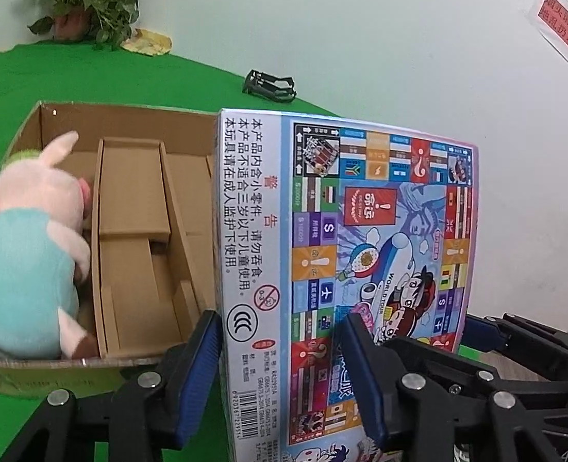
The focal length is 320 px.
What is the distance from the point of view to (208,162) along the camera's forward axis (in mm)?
496

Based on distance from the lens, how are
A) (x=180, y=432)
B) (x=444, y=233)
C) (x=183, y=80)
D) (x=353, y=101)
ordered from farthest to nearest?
(x=353, y=101) > (x=183, y=80) > (x=444, y=233) > (x=180, y=432)

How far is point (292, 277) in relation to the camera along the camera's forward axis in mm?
119

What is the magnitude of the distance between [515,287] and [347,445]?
1655 millimetres

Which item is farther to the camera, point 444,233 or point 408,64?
point 408,64

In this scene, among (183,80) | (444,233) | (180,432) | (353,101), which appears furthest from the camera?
(353,101)

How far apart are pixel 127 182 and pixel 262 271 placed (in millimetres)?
264

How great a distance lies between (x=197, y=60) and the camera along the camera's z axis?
1079mm

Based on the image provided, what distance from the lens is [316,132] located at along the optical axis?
0.118m

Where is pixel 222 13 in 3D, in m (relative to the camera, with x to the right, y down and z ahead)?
(-0.223, -0.798, 0.955)

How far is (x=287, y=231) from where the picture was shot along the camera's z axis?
0.117 meters

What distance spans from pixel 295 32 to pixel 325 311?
110.2cm

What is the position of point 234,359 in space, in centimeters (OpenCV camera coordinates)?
(-1.8, 4.8, 11.2)

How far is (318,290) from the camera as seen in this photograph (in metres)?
0.122

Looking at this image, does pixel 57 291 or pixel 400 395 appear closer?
pixel 400 395

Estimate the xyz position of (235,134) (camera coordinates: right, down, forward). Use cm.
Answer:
(-1.7, -3.4, 10.8)

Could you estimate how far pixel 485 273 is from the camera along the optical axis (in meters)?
1.292

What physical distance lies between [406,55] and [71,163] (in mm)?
1017

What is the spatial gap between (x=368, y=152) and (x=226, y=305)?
0.083 meters

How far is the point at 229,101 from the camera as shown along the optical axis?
847 millimetres

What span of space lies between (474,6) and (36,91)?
52.17 inches

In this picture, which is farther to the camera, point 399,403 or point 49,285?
point 49,285

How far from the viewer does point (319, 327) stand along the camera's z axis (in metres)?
0.122
